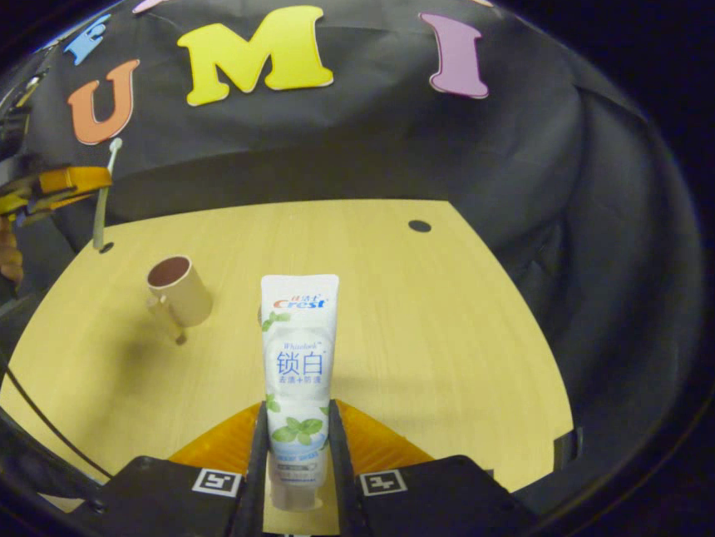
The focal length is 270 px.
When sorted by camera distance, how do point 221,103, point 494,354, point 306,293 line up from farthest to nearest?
point 221,103, point 494,354, point 306,293

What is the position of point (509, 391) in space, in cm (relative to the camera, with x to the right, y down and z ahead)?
(23.9, 19.4, 31.2)

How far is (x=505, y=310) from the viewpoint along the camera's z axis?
0.44 m

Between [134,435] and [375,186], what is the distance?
77.1 centimetres

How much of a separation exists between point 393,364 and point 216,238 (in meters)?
0.48

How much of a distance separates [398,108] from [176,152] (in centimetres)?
57.0

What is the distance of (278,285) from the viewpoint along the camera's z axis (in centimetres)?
11.6

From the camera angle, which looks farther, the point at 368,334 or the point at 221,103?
the point at 221,103

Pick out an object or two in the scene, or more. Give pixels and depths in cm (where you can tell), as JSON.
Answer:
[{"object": "desktop", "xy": [435, 330], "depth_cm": 39.7}, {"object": "toothbrush", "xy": [102, 205]}, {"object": "white toothpaste tube", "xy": [300, 346], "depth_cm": 11.1}, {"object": "beige cup", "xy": [179, 290], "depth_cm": 31.7}]

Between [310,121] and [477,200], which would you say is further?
[477,200]

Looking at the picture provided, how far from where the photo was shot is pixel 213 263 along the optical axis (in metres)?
0.48

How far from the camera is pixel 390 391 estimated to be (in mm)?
313

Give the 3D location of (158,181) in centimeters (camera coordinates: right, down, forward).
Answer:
(-53.2, -29.7, 55.5)

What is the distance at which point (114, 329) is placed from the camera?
0.32m

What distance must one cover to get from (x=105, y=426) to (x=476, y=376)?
0.56 meters

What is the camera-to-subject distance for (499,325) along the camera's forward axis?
41.0 cm

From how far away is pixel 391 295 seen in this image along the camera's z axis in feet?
1.47

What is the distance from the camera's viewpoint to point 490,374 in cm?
33.7
